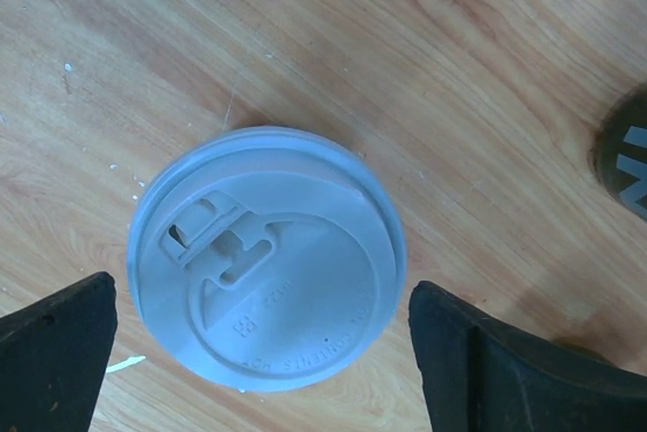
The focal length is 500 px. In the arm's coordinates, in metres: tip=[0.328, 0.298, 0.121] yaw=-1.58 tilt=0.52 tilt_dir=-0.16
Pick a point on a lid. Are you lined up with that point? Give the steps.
Lid: at (267, 240)
Where the gripper would land: (261, 283)
Gap right in the picture ≈ 0.002 m
Gap up in the picture ≈ 0.014 m
Picture right, in the arm's axes = (cos(yaw), sin(yaw)) = (cos(-1.58), sin(-1.58)) = (-0.009, -1.000)
Picture up, in the arm's axes = (-sin(yaw), cos(yaw)) = (1.000, -0.009)
Move = gap right * picture right + gap up * picture up = 0.002 * (-0.009, -1.000) + 0.014 * (1.000, -0.009) = (0.014, -0.002) m
Target = tip + move = (0.328, 0.298) + (0.014, -0.002) = (0.342, 0.296) m
Distance to move = sqrt(0.014^2 + (-0.002)^2) = 0.014 m
Lined up (within 0.02 m)? 0.014 < 0.02, so yes
